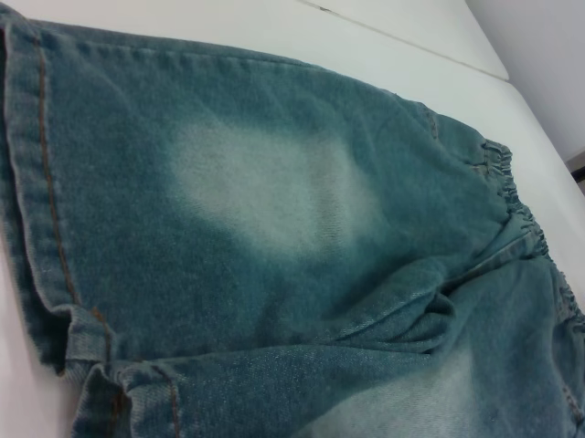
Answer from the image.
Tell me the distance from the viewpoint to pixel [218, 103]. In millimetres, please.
345 mm

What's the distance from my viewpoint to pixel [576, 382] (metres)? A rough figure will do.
0.47 m

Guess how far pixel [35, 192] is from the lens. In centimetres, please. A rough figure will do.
23 cm

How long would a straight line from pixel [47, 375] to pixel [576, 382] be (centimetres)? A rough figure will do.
43 cm

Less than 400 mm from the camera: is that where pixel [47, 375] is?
yep

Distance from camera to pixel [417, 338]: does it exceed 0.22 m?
yep

